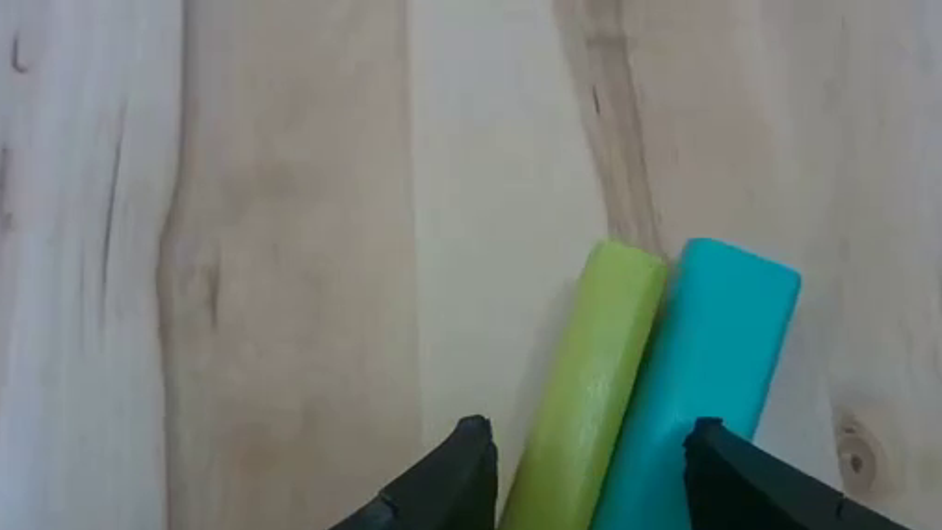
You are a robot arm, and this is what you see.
| forward distance from the fingertips along the gripper's axis to the cyan flat bar at 679,395 (m) | 0.008 |
| the cyan flat bar at 679,395 lateral displacement relative to the gripper (m; use signs: + is left) | -0.017 |
| gap fingertips the yellow-green flat bar at 569,447 (m) | 0.004 |
